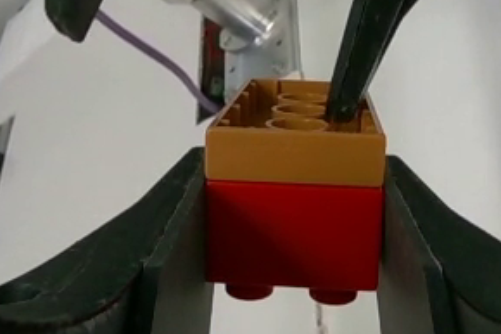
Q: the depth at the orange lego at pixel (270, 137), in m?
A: The depth is 0.118 metres.
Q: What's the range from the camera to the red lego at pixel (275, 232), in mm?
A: 120 millimetres from the camera.
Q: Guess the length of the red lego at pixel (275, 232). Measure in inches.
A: Around 1.2 inches, longest side.
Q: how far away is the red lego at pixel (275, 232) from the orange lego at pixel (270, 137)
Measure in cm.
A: About 1.7 centimetres apart.
